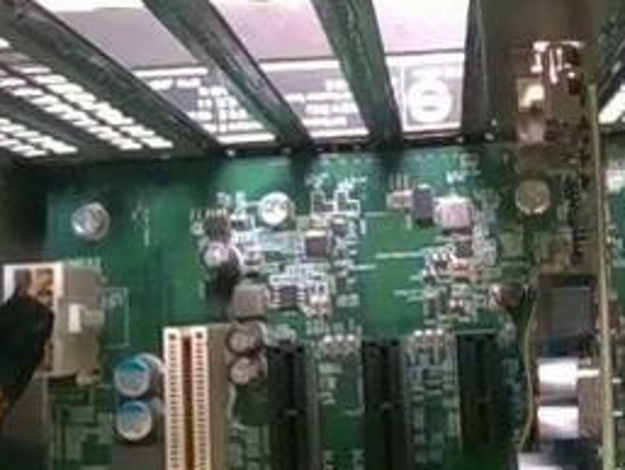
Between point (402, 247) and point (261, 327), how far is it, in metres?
0.036 metres
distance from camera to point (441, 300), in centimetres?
21.5 centimetres
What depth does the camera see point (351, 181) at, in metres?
0.220 metres
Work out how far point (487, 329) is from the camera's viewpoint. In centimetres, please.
21.1 centimetres
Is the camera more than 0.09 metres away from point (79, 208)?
yes
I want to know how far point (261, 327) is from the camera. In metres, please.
0.218 metres
